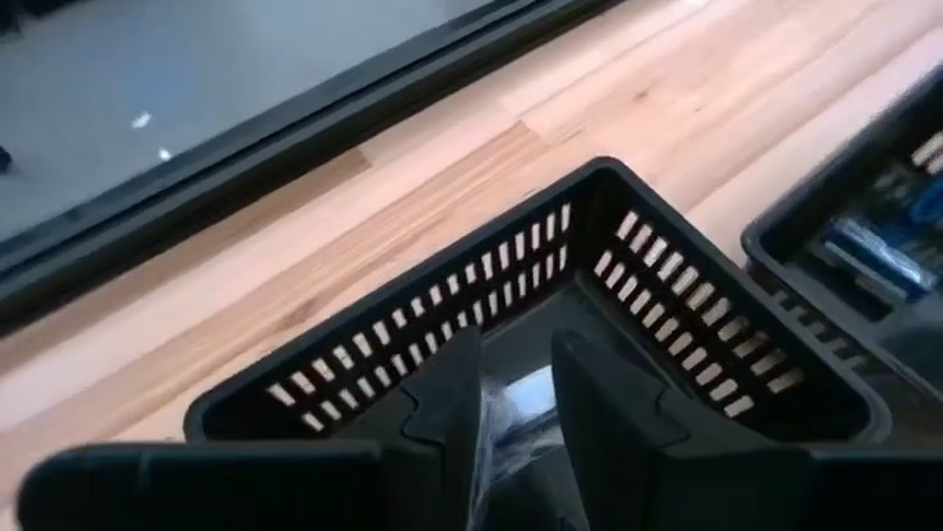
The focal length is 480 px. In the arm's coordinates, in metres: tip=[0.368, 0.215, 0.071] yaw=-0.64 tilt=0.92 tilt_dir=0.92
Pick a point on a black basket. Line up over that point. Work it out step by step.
Black basket: pixel (591, 263)
Where the gripper would land: (504, 431)
Error right in the image ≈ 0.038 m
Error up in the image ≈ 0.064 m
Image right, in the arm's axes = (cos(yaw), sin(yaw)) = (cos(-0.64), sin(-0.64)) = (0.802, -0.597)
Image up, in the arm's axes = (-sin(yaw), cos(yaw)) = (0.597, 0.802)
Move = error right · image right + error up · image up = 0.038 · (0.802, -0.597) + 0.064 · (0.597, 0.802) = (0.069, 0.029) m
Target = tip + move = (0.368, 0.215) + (0.069, 0.029) = (0.437, 0.244) m
Length of the move = √(0.069² + 0.029²) = 0.075 m
Lined up before moving (within 0.02 m)? 0.075 ≥ 0.02, so no
